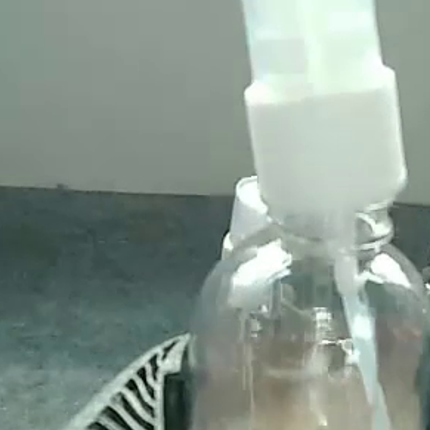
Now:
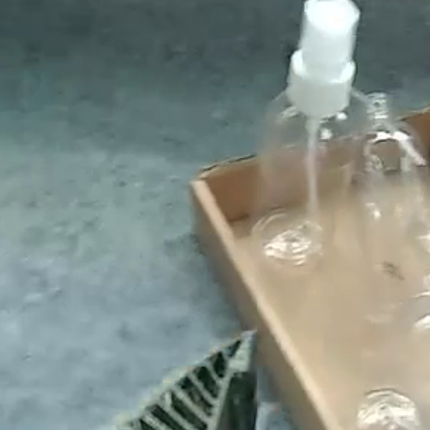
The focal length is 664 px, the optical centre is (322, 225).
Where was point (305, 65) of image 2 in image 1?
[233, 242]
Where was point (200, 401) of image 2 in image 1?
on the gripper
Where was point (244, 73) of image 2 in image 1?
[184, 271]
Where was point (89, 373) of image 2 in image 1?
out of view
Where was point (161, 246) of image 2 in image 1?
out of view
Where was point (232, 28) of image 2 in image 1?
[172, 231]
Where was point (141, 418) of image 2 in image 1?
on the gripper
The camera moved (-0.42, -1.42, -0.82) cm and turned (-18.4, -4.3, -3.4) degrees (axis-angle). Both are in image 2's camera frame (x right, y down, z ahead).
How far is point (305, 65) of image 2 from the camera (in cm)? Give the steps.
Same point in image 1: (233, 242)
Lens distortion: small
Corrected for the turn = (233, 242) rotated by (18.4, 4.3, 3.4) degrees = (286, 19)
Disparity in y = 19 - 65 = -46 px
Pixels from centre = 19 - 225 = -206 px
Depth = (focal length * move down - pixels from centre * move ahead) / disparity = (664 * (-1.42) - (-206) * (-0.82)) / (-46) = (-942.88 - 168.92) / (-46) = -1111.8 / (-46) = 24.2 cm
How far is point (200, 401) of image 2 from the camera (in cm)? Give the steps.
Same point in image 1: it moves with the camera, so can't triangulate
Estimated depth ~ 10.9 cm
